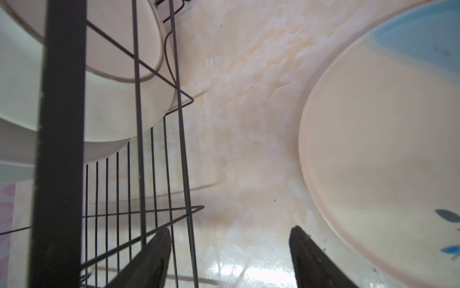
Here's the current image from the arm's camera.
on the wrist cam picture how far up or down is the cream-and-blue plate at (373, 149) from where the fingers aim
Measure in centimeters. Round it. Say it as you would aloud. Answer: two centimetres up
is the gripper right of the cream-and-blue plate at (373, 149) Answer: no
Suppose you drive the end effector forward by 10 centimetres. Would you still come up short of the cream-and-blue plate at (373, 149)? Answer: no
